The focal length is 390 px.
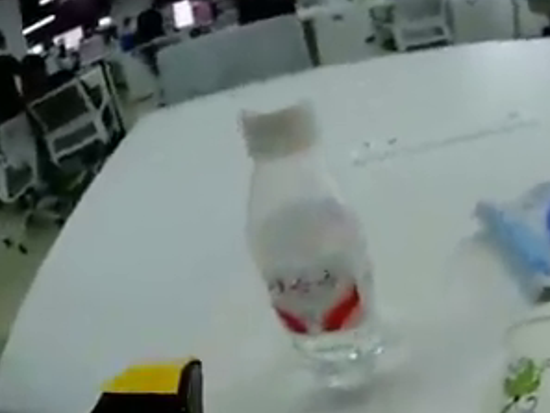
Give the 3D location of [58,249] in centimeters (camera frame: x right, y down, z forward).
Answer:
(-31.6, 6.0, 50.0)

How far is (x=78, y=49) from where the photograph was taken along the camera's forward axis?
3.03 m

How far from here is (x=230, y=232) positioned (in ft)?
1.38

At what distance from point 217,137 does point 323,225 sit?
559mm

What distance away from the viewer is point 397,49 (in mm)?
2872

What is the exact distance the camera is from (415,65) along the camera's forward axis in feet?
2.77

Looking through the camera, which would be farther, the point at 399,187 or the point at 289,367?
the point at 399,187

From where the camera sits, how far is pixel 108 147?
9.103 feet

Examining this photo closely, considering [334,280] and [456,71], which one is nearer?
[334,280]

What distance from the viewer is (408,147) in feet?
1.60

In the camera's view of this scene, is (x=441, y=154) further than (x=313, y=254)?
Yes

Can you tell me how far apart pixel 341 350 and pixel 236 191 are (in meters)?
0.32

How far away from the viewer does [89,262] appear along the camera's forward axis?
1.470 feet

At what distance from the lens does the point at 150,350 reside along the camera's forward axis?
302mm

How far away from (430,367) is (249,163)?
40.2 cm

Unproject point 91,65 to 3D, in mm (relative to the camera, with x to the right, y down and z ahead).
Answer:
(-1723, -1187, 3103)

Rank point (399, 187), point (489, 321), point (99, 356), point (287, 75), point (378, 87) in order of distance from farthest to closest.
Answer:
point (287, 75)
point (378, 87)
point (399, 187)
point (99, 356)
point (489, 321)

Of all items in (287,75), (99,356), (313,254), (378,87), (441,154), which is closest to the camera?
(313,254)

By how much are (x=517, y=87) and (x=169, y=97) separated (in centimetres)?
88.8

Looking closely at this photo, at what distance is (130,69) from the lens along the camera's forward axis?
4.67 meters

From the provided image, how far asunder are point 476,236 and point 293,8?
2.56 metres

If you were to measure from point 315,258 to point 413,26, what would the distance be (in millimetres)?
3178

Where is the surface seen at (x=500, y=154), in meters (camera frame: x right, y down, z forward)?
(0.271, -0.064, 0.417)
